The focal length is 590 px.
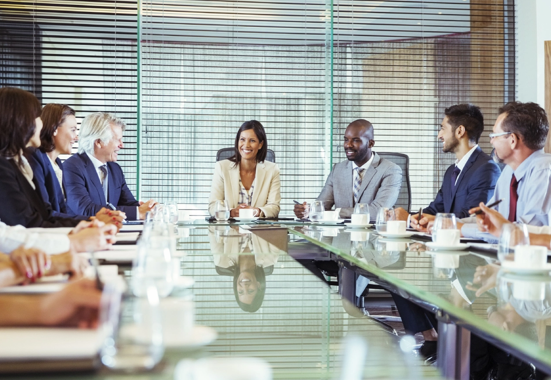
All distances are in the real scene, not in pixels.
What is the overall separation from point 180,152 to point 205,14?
1.18 metres

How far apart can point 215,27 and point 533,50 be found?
8.62 feet

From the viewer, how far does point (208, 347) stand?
77cm

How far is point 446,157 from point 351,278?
9.07 feet

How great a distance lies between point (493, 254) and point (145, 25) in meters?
3.76

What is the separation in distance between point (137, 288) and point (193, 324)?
24 centimetres

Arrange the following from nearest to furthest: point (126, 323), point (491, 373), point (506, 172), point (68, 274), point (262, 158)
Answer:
1. point (126, 323)
2. point (68, 274)
3. point (491, 373)
4. point (506, 172)
5. point (262, 158)

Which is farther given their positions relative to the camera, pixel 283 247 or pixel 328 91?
pixel 328 91

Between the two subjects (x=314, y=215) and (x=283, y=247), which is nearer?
(x=283, y=247)

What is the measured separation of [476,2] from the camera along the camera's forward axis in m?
4.92

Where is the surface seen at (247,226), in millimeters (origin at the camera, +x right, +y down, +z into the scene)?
(-148, 195, 3153)

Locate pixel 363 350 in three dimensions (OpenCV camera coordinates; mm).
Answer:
(98, 179, 649)

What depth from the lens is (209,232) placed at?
8.86ft

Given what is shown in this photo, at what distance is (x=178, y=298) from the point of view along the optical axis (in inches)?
41.6

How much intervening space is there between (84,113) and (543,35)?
11.8ft

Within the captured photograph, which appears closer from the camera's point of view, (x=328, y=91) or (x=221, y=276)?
(x=221, y=276)

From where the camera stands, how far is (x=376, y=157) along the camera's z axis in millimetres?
4189

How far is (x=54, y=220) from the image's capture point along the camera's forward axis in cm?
248

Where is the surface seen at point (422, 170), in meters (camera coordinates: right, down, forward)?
(1.29, -0.17, 5.09)

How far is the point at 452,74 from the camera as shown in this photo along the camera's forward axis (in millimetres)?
4973

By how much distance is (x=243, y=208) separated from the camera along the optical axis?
3.60 meters

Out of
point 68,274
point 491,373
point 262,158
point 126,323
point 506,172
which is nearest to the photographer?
point 126,323

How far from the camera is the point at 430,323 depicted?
8.35 feet
